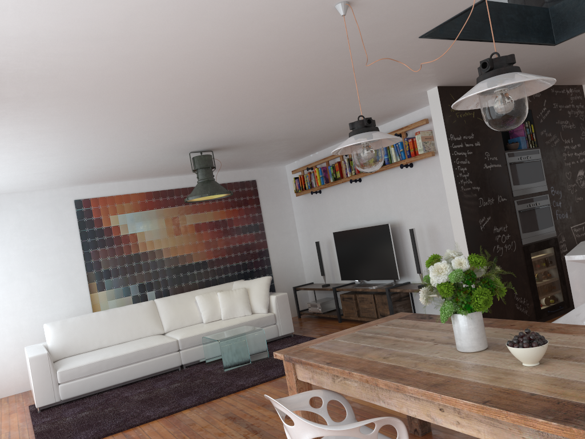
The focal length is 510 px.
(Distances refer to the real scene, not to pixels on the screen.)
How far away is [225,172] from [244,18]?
5468 millimetres

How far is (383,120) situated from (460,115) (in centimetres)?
127

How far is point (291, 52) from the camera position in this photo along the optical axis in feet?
10.6

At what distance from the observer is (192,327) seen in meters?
6.43

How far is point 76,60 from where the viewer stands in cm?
278

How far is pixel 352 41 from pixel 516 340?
215 cm

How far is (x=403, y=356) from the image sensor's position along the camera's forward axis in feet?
7.49

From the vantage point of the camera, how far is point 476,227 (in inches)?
193

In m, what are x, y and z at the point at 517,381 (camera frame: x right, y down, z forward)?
(0.77, 0.55, 1.73)

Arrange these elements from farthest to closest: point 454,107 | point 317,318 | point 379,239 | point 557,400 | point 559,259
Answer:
point 317,318
point 379,239
point 559,259
point 454,107
point 557,400

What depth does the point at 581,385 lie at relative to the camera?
1601 millimetres

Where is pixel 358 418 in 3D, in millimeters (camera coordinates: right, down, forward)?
(466, 1401, 3576)

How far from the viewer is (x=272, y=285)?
819 cm

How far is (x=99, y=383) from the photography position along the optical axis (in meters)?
5.44

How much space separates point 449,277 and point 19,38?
227cm

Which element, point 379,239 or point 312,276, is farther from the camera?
point 312,276

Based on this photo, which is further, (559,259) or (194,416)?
(559,259)

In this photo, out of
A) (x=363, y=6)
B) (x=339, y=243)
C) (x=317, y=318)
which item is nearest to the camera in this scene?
(x=363, y=6)

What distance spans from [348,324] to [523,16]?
4348 millimetres

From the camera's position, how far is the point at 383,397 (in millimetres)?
2100

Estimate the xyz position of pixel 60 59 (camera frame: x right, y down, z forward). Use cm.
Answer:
(-125, -86, 272)

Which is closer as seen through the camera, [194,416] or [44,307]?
[194,416]

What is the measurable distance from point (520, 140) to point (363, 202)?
2202mm
